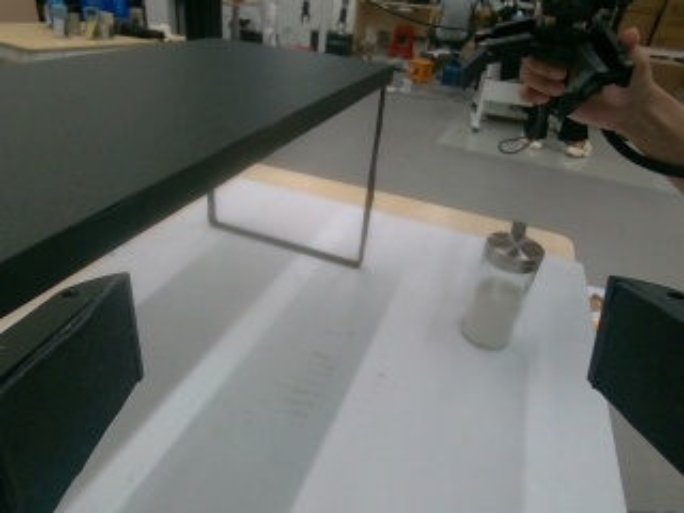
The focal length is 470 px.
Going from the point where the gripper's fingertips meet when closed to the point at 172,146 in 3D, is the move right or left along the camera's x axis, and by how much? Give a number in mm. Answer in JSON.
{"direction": "left", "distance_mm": 66}

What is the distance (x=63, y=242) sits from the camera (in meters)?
0.111

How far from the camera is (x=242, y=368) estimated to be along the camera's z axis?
322mm

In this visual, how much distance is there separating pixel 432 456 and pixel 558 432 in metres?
0.092

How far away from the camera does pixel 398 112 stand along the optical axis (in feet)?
11.653

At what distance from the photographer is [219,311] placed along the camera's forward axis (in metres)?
0.372

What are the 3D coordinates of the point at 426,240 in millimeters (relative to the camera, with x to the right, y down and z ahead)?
(92, -17, 516)

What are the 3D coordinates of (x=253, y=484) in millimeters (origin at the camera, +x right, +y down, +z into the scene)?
(-49, 125, 251)

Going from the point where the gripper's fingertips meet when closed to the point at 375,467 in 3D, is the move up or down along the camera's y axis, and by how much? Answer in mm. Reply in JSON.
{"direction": "down", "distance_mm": 115}

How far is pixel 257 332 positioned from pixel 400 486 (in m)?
0.153

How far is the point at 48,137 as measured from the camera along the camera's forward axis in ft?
0.529

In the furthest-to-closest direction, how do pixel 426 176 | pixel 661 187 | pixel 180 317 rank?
1. pixel 661 187
2. pixel 426 176
3. pixel 180 317

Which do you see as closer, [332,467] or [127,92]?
[127,92]

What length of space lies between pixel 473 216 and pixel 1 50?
1391 mm

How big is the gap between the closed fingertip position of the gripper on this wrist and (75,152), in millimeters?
110

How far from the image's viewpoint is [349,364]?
1.112 feet

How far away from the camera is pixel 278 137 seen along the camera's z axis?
211mm

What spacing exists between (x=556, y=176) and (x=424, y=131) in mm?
914

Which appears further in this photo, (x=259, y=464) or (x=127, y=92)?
(x=259, y=464)

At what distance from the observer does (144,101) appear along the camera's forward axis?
21.2 centimetres

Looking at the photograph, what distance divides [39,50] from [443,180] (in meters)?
1.854

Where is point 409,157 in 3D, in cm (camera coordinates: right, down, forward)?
(38.8, -57.9, 273.3)

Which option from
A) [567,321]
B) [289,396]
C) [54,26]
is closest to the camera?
[289,396]

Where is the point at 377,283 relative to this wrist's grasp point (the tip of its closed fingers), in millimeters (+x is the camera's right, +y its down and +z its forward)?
(29, 17, 318)

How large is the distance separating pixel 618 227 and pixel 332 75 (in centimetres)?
232.1

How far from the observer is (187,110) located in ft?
0.681

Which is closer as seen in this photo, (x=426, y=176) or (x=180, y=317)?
(x=180, y=317)
